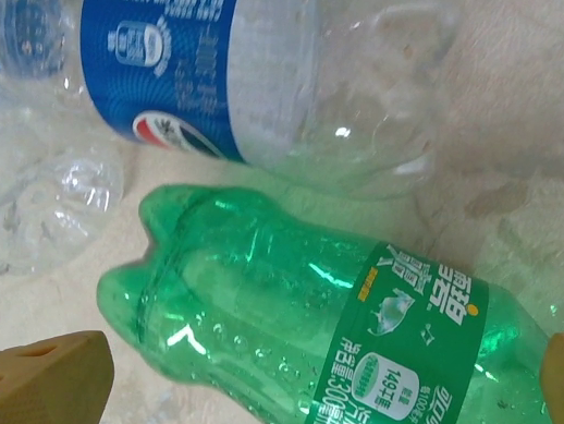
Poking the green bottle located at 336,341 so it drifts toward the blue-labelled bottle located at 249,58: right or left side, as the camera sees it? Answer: right
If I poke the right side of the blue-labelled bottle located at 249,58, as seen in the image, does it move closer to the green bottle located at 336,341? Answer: no
